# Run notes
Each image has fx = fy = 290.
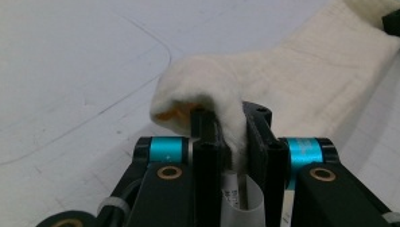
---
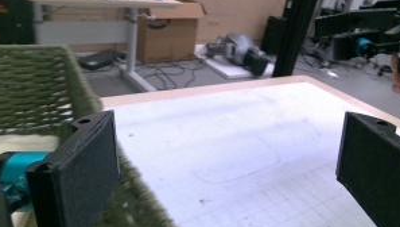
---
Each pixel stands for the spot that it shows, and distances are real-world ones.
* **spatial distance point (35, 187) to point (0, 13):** 2.819 metres.
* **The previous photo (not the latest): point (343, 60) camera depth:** 0.207 metres.
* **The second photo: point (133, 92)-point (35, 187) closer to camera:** Point (35, 187).
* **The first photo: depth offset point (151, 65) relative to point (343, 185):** 0.142 metres.
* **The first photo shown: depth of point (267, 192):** 0.080 metres.
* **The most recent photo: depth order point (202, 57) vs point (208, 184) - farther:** Point (202, 57).
